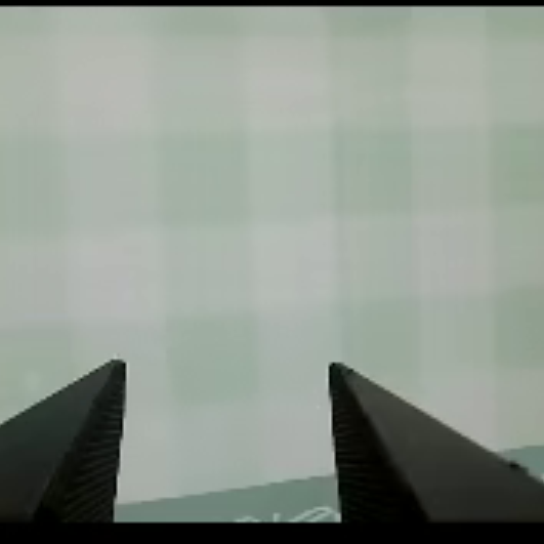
the surface at <78, 327> / the surface at <161, 50> distance (inches)	4.7
distance from camera to the surface at <539, 370> (inches)	14.4
farther target (the surface at <78, 327>, the surface at <465, 388>)	surface at <465, 388>
the surface at <244, 428> z-depth (inches)	12.7
the surface at <499, 90> depth (inches)	13.8
viewer distance to the surface at <161, 50> (inches)	12.0
the surface at <139, 398> distance to camera (inches)	12.2
